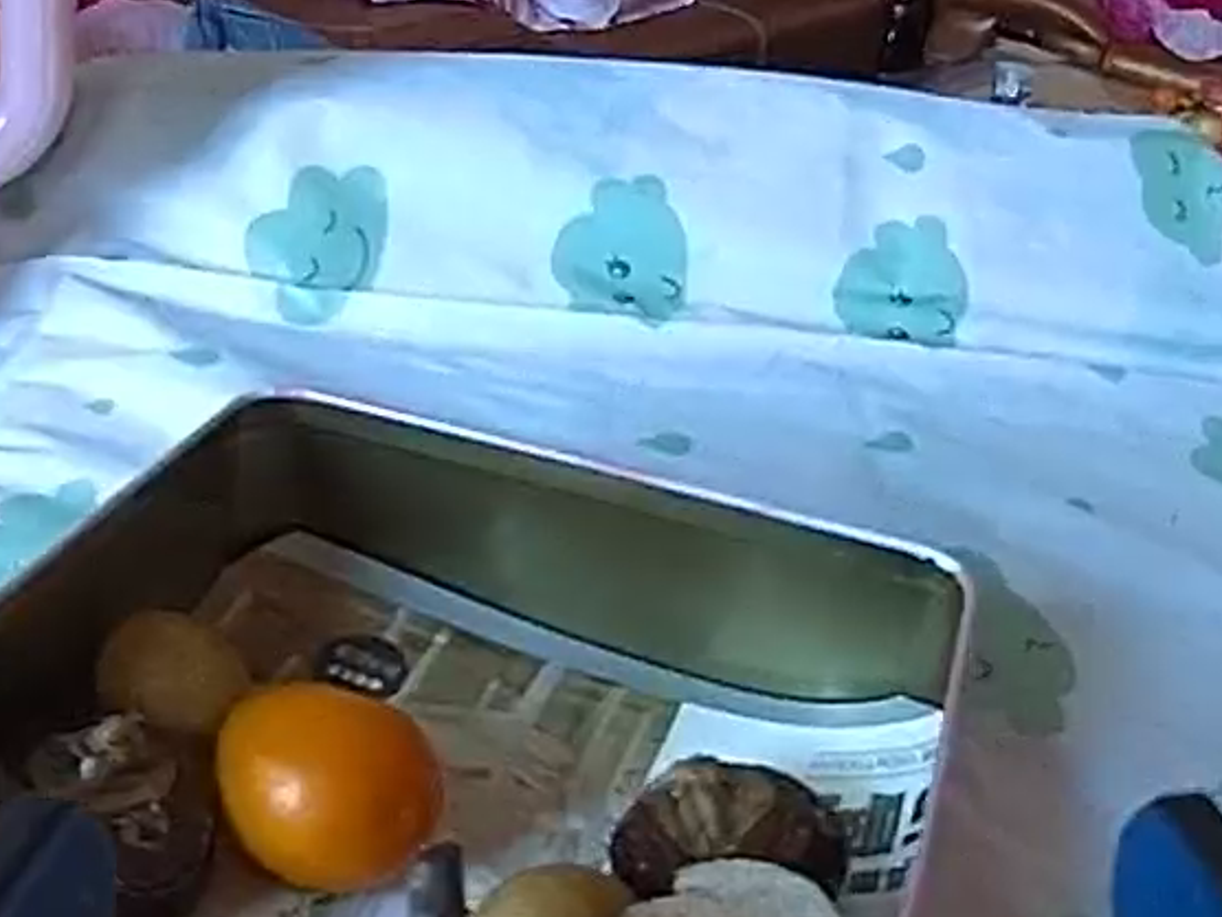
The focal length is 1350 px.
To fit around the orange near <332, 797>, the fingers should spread 3.7 centimeters.
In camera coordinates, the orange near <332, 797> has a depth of 20.3 centimeters.
